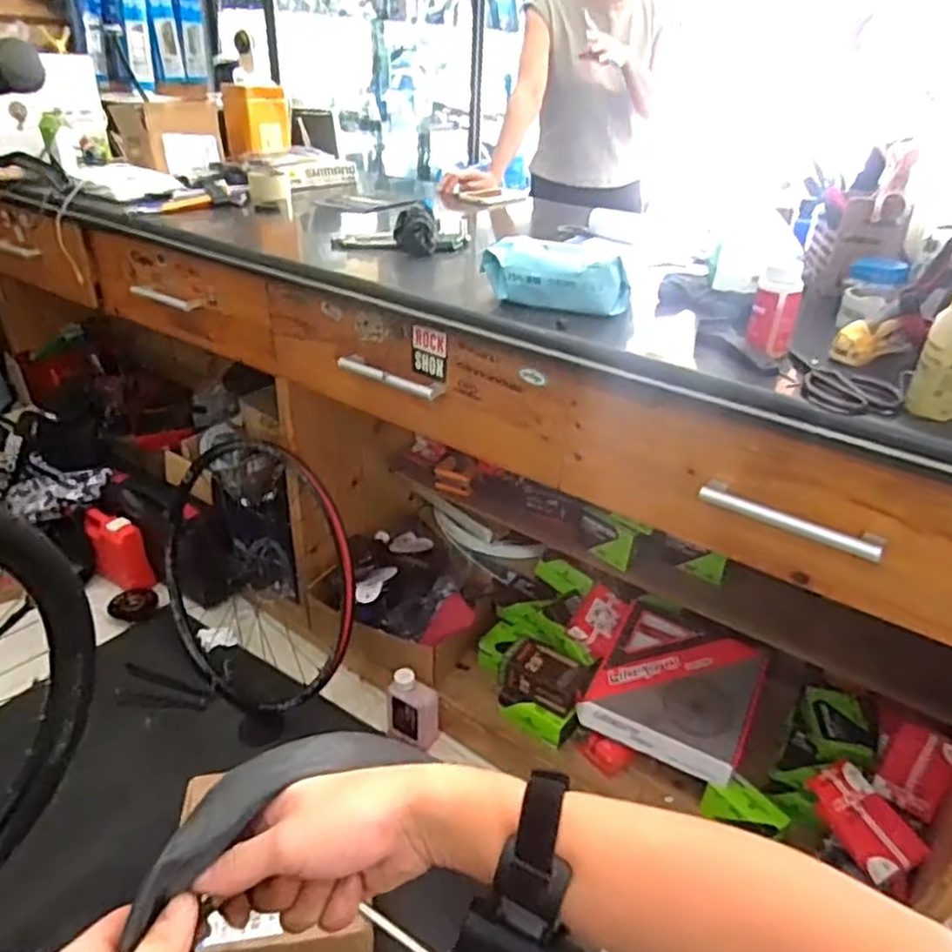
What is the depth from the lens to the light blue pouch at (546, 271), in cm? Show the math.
Opposite edges: (483, 272), (628, 279)
True size parallel to the image plane: about 18.1 cm
Size in the image = sqrt((628 - 483)^2 + (279 - 272)^2) = 145 px
Focal length: about 700 px
Depth = focal length * true size / size in the image = 700 * 18.1 / 145 = 87.4 cm
